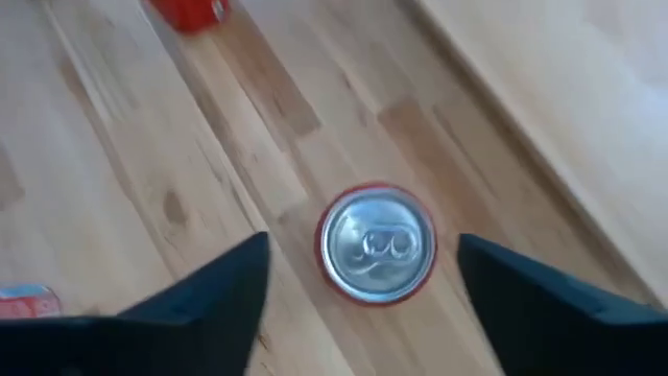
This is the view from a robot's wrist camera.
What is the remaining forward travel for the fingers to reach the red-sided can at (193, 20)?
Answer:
24.3 cm
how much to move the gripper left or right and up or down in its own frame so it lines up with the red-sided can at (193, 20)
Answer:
left by 14.4 cm, up by 9.2 cm
